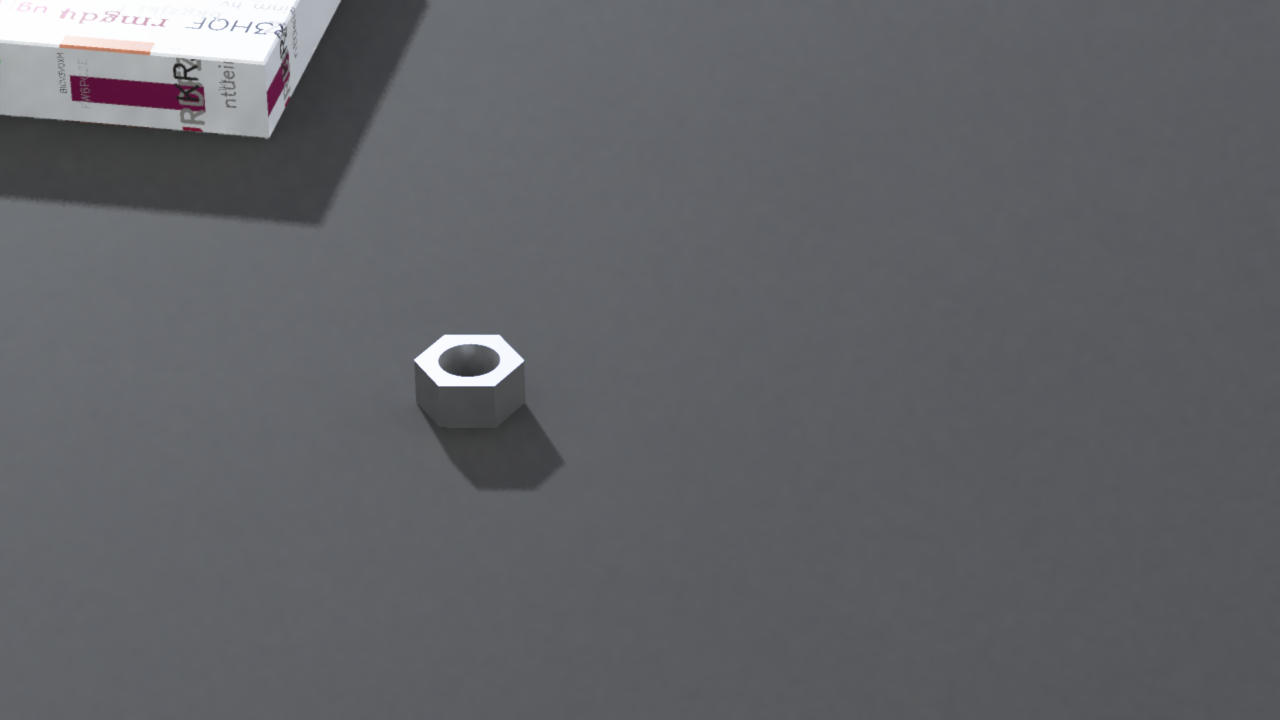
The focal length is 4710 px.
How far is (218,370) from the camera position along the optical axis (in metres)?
1.289

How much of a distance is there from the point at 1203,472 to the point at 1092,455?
0.030 meters

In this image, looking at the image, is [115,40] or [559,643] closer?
[559,643]

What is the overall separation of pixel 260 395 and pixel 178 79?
0.492ft

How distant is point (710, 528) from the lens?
1.222 m

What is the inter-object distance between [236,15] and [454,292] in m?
0.138

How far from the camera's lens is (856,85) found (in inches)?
55.94

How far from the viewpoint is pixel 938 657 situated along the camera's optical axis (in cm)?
117.3

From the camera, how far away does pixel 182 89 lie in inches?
54.84

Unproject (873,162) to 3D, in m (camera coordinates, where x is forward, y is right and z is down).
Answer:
(1.382, 0.068, -0.058)

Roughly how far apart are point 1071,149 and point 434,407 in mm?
232

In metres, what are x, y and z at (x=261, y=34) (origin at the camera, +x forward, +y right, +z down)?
(1.397, -0.112, -0.096)

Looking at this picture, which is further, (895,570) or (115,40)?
(115,40)

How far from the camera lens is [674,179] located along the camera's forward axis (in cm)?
137.4

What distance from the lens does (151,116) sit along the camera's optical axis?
55.12 inches

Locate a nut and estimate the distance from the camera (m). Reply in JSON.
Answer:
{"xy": [469, 381], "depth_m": 1.258}

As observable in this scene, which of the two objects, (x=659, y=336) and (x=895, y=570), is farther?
(x=659, y=336)

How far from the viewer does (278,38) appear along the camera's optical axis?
139.7 cm
